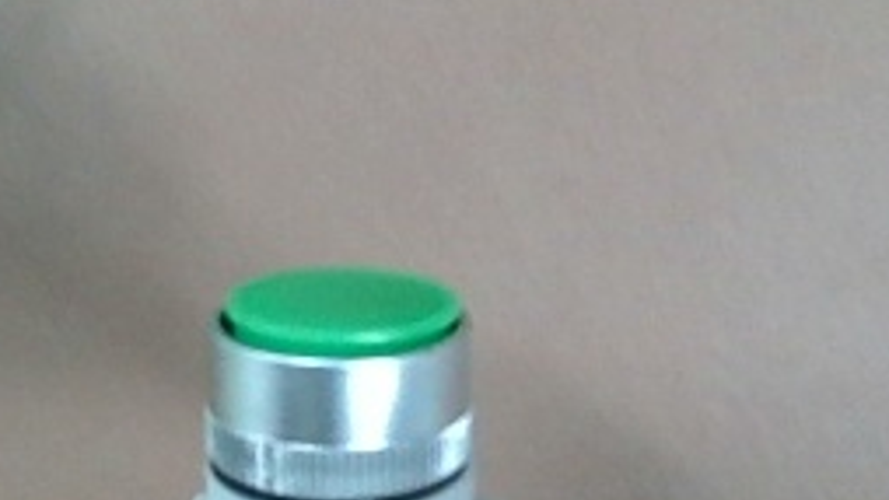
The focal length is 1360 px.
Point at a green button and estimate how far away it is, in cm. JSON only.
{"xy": [334, 309], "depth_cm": 13.5}
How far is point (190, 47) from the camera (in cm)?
25.6
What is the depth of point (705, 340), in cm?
26.4
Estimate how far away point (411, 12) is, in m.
0.26
